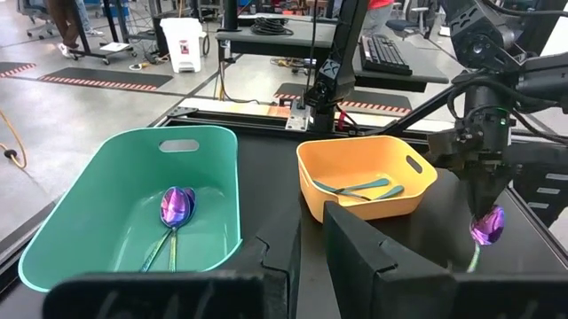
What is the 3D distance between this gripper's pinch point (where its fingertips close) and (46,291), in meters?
0.235

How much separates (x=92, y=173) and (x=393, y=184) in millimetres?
468

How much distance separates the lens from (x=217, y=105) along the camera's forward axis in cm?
80.0

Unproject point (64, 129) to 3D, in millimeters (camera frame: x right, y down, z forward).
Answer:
(-1831, -266, 2342)

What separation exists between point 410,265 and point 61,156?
257.0 cm

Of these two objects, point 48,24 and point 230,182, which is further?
point 48,24

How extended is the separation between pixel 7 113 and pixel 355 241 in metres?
3.512

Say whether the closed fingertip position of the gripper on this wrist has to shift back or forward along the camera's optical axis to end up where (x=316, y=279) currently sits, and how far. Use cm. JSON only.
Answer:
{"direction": "forward", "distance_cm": 25.4}

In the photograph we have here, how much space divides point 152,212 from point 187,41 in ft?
11.379

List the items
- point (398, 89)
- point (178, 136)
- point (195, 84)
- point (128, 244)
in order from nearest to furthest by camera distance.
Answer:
1. point (128, 244)
2. point (178, 136)
3. point (398, 89)
4. point (195, 84)

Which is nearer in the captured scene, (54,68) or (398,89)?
(398,89)

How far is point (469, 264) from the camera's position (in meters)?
0.393

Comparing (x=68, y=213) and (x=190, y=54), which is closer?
(x=68, y=213)

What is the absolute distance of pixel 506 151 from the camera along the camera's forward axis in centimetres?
36.5

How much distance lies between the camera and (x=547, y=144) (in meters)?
0.332

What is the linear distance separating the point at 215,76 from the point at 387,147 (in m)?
3.348

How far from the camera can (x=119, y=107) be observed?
272.7cm

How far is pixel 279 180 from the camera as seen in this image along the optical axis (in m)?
0.537

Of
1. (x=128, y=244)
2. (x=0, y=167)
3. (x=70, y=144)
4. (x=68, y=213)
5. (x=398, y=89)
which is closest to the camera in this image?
(x=68, y=213)

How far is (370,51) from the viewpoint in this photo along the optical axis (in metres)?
1.031

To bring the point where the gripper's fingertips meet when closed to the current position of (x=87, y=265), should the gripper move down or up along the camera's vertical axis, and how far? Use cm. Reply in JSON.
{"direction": "down", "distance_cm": 9.5}

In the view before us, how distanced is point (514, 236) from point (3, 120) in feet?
11.225

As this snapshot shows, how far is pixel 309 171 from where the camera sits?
0.522 meters

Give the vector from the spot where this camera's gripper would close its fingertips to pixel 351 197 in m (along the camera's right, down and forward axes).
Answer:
(0.102, 0.041, 0.384)

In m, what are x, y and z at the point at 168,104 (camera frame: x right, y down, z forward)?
(-1.173, -0.575, 2.838)

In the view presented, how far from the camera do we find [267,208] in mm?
471

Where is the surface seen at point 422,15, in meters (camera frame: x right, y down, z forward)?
(2.255, -2.429, 4.710)
